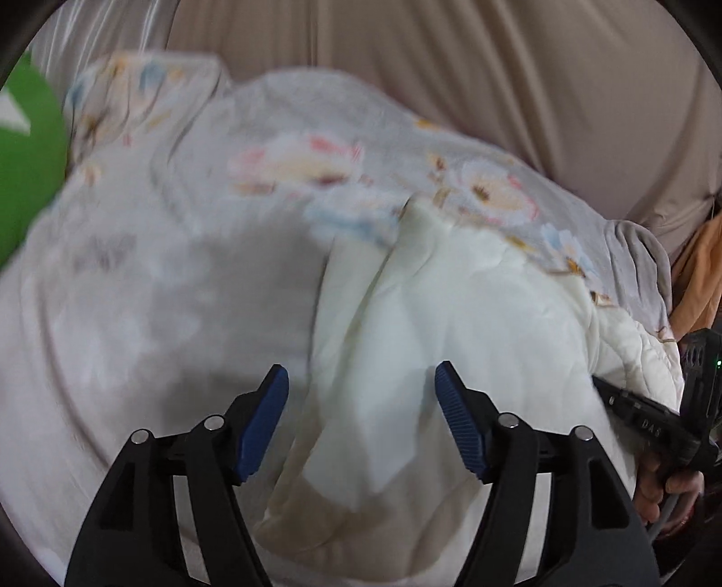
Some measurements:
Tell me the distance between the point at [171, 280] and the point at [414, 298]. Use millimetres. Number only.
176

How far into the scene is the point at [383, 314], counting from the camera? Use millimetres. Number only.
141

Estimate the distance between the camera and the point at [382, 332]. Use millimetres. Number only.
135

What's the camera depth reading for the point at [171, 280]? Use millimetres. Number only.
177

